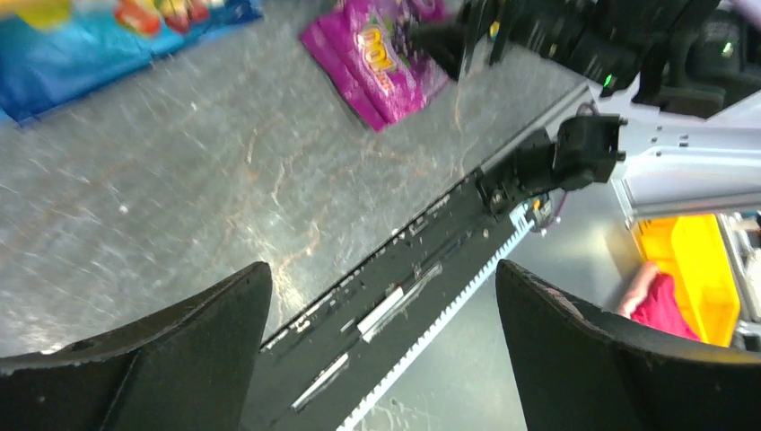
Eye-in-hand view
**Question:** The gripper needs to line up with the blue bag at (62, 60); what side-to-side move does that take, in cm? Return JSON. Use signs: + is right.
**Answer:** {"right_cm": -21.5}

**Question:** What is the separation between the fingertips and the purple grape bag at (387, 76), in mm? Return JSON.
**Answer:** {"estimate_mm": 304}

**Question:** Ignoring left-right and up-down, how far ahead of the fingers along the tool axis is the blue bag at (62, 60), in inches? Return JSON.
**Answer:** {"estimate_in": 6.5}

